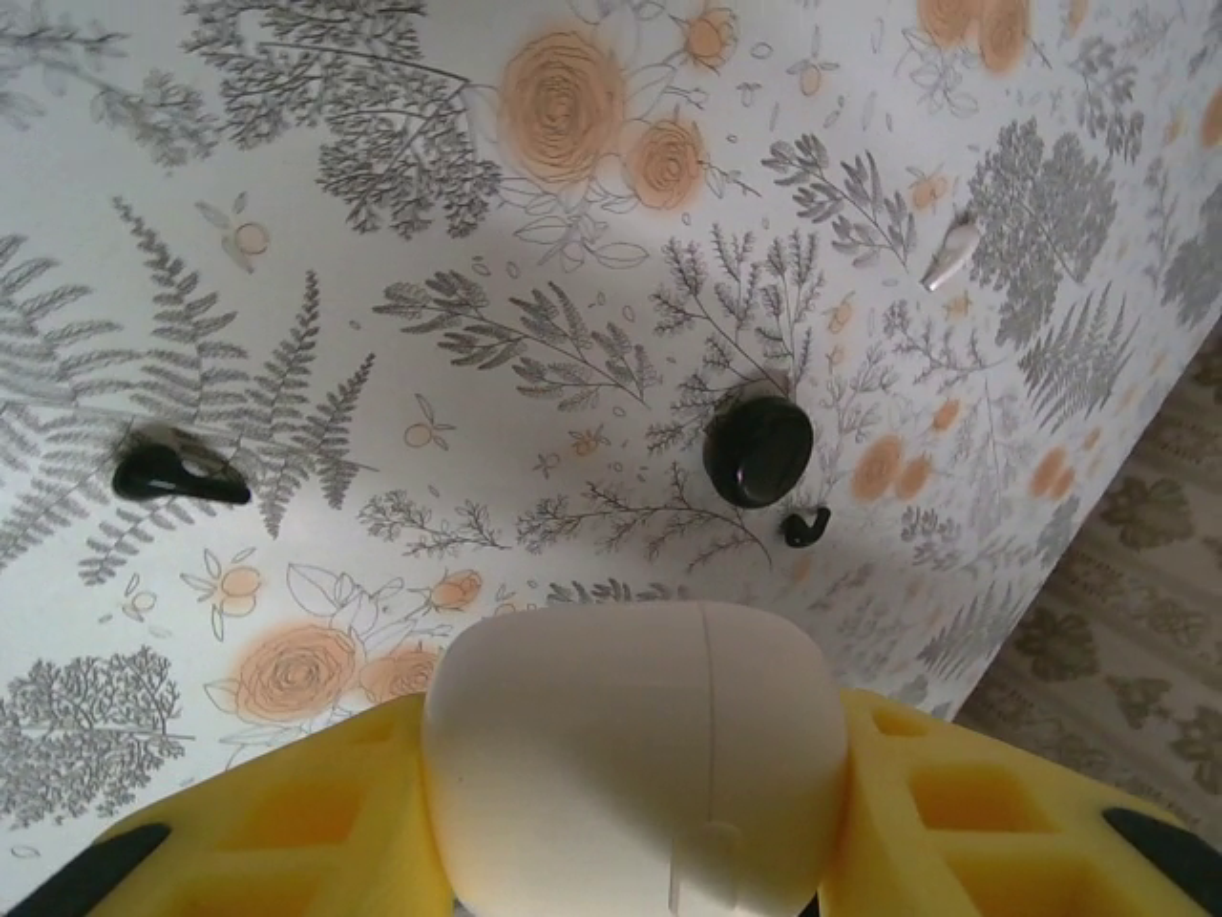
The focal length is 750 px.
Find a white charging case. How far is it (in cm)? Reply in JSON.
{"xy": [634, 759], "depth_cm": 7.2}
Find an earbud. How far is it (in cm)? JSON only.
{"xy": [799, 533], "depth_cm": 36.5}
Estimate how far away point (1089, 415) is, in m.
0.525
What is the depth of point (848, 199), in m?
0.291
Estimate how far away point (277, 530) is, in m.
0.217
